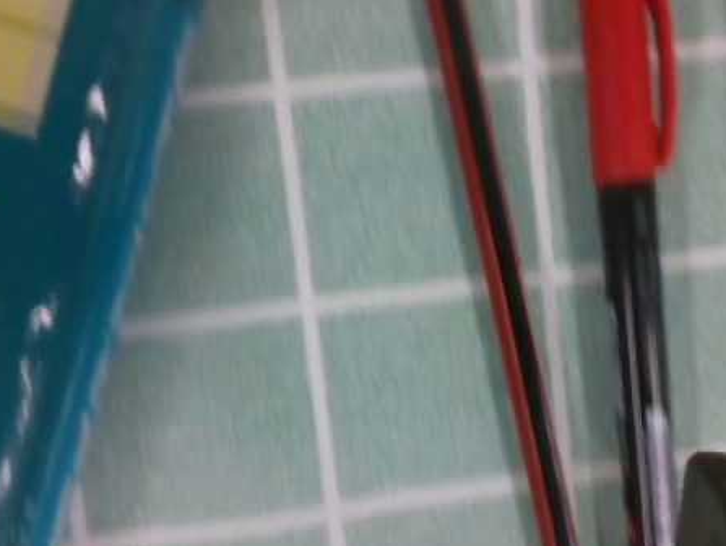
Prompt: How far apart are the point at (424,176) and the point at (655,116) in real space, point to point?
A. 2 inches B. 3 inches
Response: A

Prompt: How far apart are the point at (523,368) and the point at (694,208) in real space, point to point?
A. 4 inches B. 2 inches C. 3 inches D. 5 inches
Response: B

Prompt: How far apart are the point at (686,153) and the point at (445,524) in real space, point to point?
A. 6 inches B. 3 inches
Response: B

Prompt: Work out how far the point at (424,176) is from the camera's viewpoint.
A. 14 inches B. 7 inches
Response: B

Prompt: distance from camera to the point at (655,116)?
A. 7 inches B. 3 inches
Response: A

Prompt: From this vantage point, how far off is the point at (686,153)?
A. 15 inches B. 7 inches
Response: B

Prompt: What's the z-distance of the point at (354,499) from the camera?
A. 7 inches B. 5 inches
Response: A

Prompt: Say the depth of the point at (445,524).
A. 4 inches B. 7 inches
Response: B

